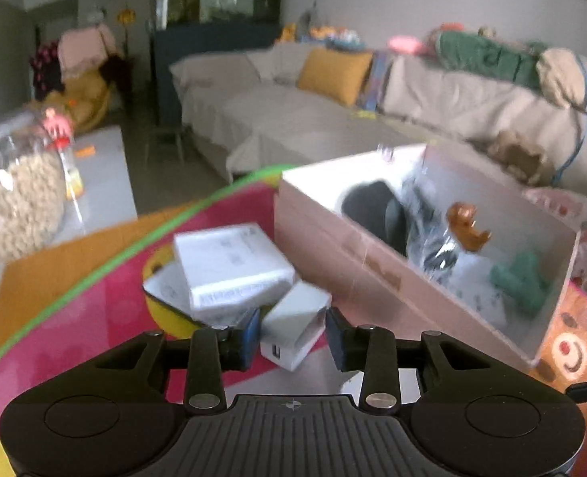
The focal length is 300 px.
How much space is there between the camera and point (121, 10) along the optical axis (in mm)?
3330

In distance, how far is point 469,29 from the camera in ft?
2.861

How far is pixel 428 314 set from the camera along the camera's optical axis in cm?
13.0

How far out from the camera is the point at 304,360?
0.168m

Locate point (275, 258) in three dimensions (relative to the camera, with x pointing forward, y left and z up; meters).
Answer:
(0.196, 0.012, -0.013)

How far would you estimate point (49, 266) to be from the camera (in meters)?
0.222

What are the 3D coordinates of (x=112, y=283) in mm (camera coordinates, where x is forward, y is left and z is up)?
(206, 143, -35)

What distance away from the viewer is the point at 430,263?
0.185m

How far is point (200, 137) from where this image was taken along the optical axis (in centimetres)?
147.9

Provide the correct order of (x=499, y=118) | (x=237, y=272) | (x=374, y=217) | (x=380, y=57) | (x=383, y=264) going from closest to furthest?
(x=383, y=264), (x=237, y=272), (x=374, y=217), (x=499, y=118), (x=380, y=57)

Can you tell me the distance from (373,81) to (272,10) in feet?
4.920

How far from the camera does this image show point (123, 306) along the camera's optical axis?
0.188 metres

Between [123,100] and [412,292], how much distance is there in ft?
12.762

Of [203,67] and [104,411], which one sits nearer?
[104,411]

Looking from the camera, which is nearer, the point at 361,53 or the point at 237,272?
the point at 237,272

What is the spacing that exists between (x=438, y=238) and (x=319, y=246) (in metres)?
0.088

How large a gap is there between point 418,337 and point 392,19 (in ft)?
5.391

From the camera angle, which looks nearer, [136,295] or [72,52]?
[136,295]

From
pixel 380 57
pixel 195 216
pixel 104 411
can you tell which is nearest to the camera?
pixel 104 411

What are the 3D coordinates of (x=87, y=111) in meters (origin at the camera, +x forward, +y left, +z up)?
(1.380, 1.248, 0.772)

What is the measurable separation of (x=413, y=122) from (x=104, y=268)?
3.579 feet

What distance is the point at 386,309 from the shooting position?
15.4cm

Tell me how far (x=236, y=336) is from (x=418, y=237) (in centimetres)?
15.8
